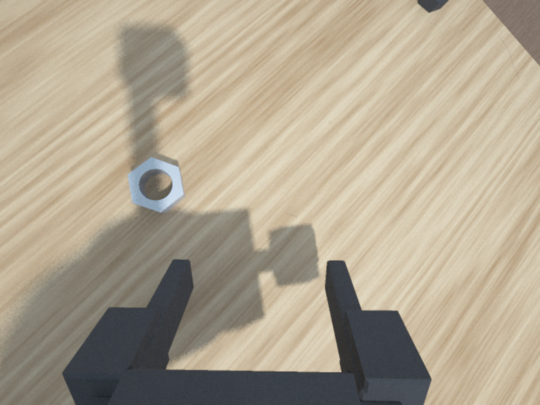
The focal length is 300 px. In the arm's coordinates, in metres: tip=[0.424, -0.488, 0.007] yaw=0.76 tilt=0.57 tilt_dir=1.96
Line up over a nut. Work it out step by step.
Nut: pixel (149, 171)
Going straight down, the gripper lands at: (253, 269)
Offset right in the image ≈ -0.058 m
Offset up in the image ≈ 0.054 m
Image right, in the arm's axes = (cos(yaw), sin(yaw)) = (cos(0.76), sin(0.76)) = (0.725, 0.689)
Image up, in the arm's axes = (-sin(yaw), cos(yaw)) = (-0.689, 0.725)
Move = offset right × image right + offset up × image up = -0.058 × (0.725, 0.689) + 0.054 × (-0.689, 0.725) = (-0.079, -0.001) m
Goal = tip + move = (0.424, -0.488) + (-0.079, -0.001) = (0.345, -0.489) m
Distance to move = √((-0.079)² + (-0.001)²) = 0.079 m
Lined up to begin with (within 0.02 m)? 0.079 ≥ 0.02, so no
